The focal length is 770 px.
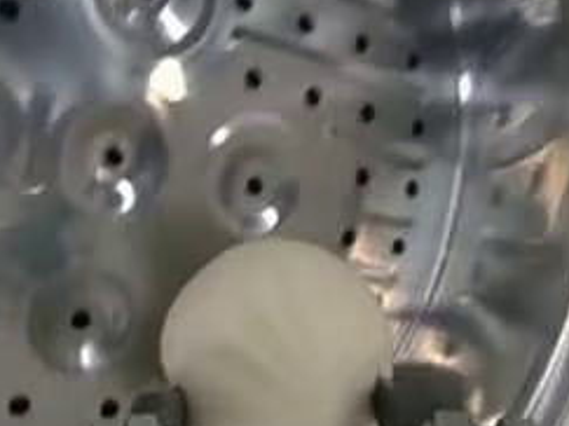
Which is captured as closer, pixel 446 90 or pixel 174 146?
pixel 174 146

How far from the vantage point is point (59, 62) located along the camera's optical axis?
225 mm

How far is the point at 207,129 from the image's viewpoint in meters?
0.25

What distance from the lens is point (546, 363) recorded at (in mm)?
261

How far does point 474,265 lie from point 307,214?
0.219 feet

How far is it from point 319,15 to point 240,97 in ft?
0.14

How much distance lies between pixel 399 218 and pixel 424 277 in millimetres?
25

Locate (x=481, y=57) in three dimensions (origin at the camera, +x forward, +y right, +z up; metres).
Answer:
(0.290, 0.072, 0.058)

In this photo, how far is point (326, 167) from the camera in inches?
11.07

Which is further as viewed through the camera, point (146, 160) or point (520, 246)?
point (520, 246)

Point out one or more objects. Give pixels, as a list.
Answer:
- bun [275,352]

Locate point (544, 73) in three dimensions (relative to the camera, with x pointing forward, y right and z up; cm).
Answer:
(26.8, 8.8, 4.8)

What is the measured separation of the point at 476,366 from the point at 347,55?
12.1 centimetres

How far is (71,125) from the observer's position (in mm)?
229

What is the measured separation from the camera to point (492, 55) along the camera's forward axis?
0.937 feet

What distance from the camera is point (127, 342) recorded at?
0.818 ft

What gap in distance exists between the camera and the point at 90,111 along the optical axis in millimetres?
232

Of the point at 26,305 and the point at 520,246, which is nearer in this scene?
the point at 26,305
